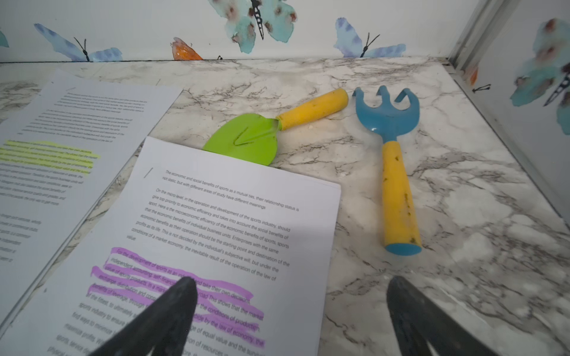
Is the trowel at pixel <246, 138> left or right of the gripper, and by how much? Answer in millimetres.
44 mm left

Approach-axis distance from fingertips to the rake at pixel <386, 117>, please. Answer in millimetres.
168 mm

Tell me how to nudge the arm so it's aiming right at the rake at pixel <386, 117>. Answer in millimetres.
112 mm right, 43 mm up

Up or down, and how much, to bring the fingers in line with the trowel at pixel <246, 138> in the wrist camera picture? Answer in millimetres.
26 mm up

